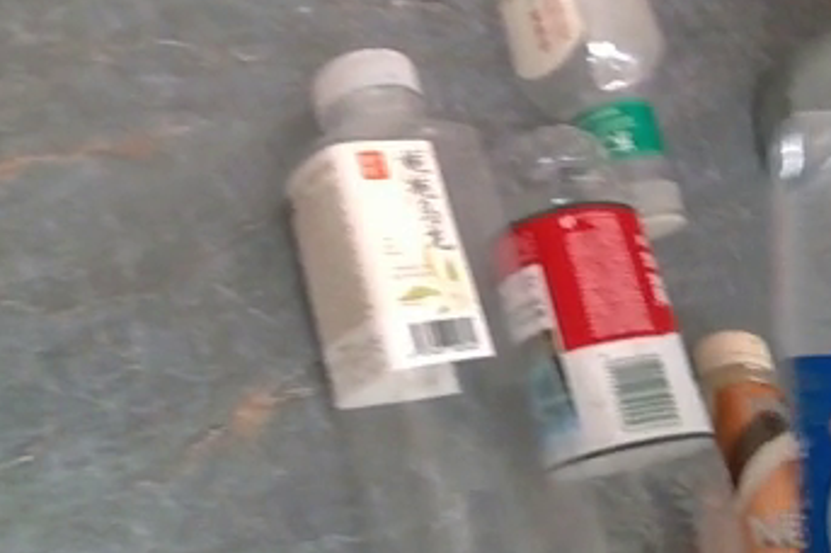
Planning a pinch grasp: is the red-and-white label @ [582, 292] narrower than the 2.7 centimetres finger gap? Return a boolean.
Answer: false
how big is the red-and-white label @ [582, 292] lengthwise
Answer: 8.9 centimetres
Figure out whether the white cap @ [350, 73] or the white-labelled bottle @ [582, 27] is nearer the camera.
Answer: the white cap
